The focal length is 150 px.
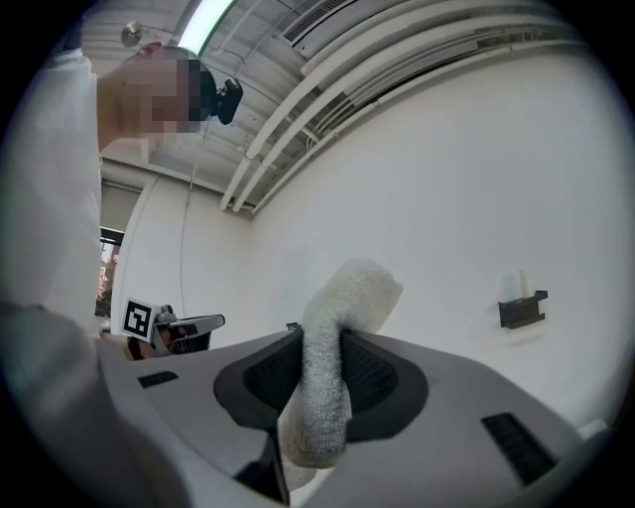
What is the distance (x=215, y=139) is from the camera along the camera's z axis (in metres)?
1.329

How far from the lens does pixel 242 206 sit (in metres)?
2.117

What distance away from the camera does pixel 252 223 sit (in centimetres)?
231.0

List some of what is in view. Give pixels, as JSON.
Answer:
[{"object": "towel", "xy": [332, 372]}]

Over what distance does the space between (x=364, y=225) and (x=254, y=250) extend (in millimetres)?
1613

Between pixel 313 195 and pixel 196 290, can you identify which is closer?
pixel 313 195

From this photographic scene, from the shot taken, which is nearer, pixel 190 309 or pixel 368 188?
pixel 368 188

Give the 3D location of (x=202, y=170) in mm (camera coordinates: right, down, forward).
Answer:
(-1692, -1227, 1674)

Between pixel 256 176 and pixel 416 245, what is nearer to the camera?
pixel 416 245

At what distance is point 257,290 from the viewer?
1678 mm

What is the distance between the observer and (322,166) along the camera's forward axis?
4.301 ft

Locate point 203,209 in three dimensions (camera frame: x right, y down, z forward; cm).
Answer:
(-167.6, -64.6, 180.7)

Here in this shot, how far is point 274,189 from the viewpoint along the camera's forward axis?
5.736ft

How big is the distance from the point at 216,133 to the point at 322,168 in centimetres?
140.8

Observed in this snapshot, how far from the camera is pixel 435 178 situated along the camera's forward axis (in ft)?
2.051

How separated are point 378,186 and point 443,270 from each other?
62.3cm

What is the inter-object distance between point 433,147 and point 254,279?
6.947 ft

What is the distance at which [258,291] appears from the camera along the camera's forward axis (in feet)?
5.419
